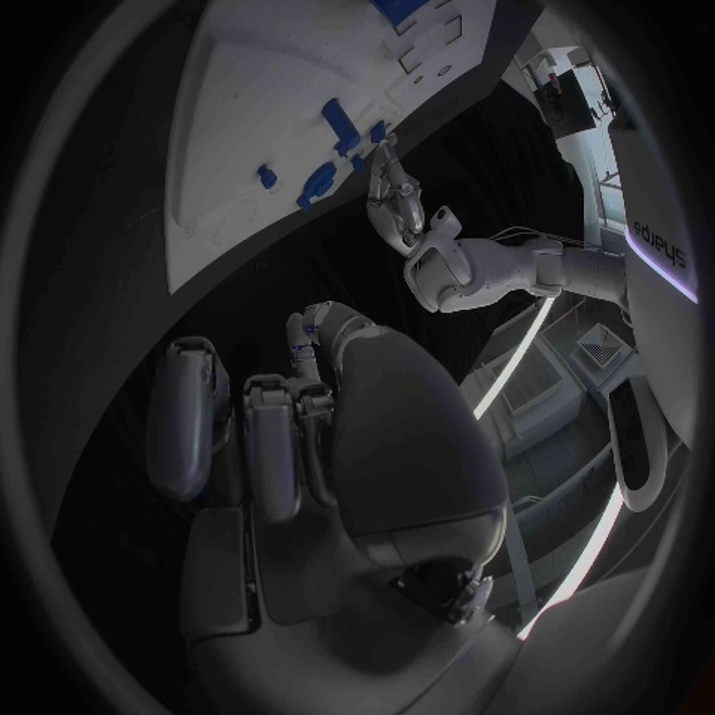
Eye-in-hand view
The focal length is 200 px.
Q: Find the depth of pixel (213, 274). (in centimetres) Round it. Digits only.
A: 28
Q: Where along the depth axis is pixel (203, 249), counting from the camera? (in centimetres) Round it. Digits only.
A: 18
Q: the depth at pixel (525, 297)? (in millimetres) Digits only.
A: 1158
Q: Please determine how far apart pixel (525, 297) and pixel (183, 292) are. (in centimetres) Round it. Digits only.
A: 183
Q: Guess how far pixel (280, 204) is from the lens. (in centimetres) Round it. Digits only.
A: 26
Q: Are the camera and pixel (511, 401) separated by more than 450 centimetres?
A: No
